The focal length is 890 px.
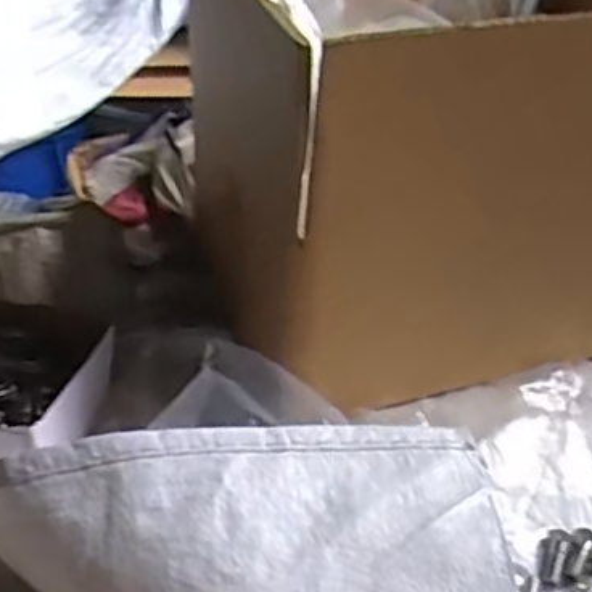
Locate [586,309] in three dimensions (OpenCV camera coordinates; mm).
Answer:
(234, 12, 726)

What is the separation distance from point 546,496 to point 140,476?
0.29 m

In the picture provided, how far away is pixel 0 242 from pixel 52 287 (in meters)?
0.06

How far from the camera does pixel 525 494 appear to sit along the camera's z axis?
60.5cm

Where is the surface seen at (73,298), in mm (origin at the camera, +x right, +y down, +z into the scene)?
(-184, 3, 735)

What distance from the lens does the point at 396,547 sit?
44.2 centimetres

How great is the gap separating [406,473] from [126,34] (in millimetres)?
601

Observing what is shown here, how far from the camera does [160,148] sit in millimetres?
764

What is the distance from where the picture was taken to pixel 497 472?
607 millimetres

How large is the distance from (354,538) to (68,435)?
0.23 m

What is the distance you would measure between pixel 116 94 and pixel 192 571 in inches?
22.69

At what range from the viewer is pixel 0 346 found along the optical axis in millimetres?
648

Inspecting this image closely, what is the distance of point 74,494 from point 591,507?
35.3 cm

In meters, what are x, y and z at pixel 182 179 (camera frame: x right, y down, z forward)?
(-0.096, -0.098, 0.763)

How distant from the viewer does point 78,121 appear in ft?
2.89

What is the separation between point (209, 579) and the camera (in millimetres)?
435

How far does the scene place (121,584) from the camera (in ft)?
1.49

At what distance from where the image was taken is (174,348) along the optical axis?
66.0cm
